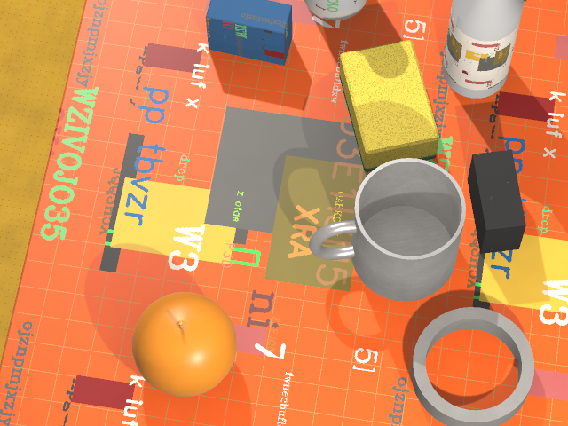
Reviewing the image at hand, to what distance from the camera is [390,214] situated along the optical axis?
4.894 ft

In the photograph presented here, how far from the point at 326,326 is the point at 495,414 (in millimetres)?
157

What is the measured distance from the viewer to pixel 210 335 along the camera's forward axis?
138.0 centimetres

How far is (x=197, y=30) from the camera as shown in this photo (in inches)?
61.70

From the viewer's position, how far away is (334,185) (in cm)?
150.7

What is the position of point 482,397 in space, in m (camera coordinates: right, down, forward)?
(0.158, 0.147, 1.432)

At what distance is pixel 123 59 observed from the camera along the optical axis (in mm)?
1556

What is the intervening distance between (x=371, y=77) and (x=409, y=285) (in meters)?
0.187

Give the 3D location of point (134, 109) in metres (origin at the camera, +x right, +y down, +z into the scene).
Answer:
(-0.128, -0.088, 1.537)

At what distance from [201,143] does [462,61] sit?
231 mm

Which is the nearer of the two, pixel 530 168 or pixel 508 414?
pixel 508 414

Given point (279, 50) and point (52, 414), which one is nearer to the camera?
point (52, 414)

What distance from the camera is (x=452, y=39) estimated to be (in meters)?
1.479

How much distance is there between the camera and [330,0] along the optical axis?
1.539m

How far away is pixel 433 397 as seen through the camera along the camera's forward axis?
4.618 ft

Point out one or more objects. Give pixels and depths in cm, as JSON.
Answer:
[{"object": "sponge", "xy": [388, 104], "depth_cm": 149.4}, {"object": "block", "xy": [496, 201], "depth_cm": 144.5}]

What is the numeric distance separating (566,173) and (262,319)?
11.26 inches
